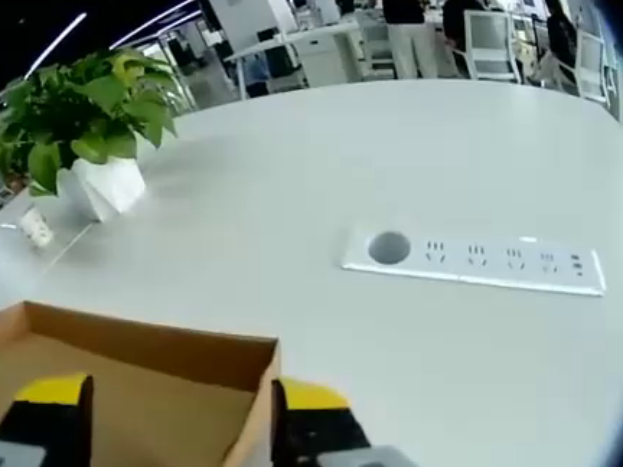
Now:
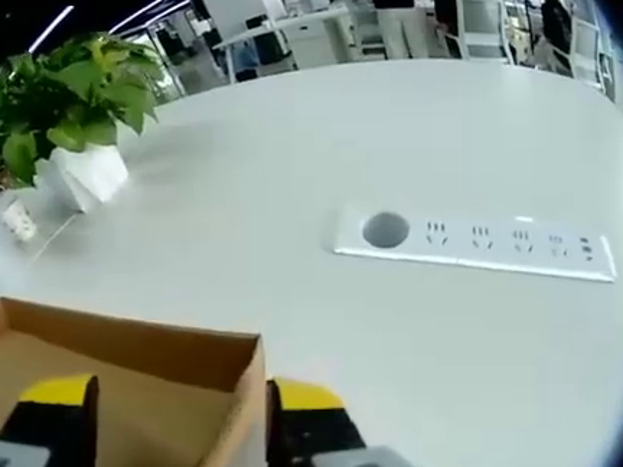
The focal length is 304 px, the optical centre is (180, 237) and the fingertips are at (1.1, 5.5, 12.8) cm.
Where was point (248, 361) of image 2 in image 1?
[267, 363]
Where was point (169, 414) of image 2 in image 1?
[191, 413]
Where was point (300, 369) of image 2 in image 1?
[308, 374]
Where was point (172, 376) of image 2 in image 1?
[196, 378]
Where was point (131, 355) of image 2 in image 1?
[154, 357]
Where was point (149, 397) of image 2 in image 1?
[170, 397]
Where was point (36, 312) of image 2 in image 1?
[59, 315]
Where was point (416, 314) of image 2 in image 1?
[415, 326]
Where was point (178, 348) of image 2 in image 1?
[199, 351]
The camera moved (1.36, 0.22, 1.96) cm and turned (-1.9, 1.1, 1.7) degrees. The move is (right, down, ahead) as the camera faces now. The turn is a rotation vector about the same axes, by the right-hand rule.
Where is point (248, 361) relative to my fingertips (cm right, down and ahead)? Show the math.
In image 1: (267, 363)
Lens distortion: too large to triangulate
Depth by eye ≈ 14.1 cm
Right of the camera ≈ 3.4 cm
Down from the camera ≈ 6.2 cm
From the fingertips = (right, down, depth) - fingertips = (3.4, 6.2, 14.1) - (1.1, 5.5, 12.8) = (2.3, 0.7, 1.3) cm
Between the fingers? maybe
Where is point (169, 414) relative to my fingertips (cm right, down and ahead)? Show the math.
In image 1: (191, 413)
Lens distortion: too large to triangulate
Depth by eye ≈ 15.0 cm
Right of the camera ≈ -0.6 cm
Down from the camera ≈ 9.9 cm
From the fingertips = (right, down, depth) - fingertips = (-0.6, 9.9, 15.0) - (1.1, 5.5, 12.8) = (-1.7, 4.4, 2.2) cm
Between the fingers? no
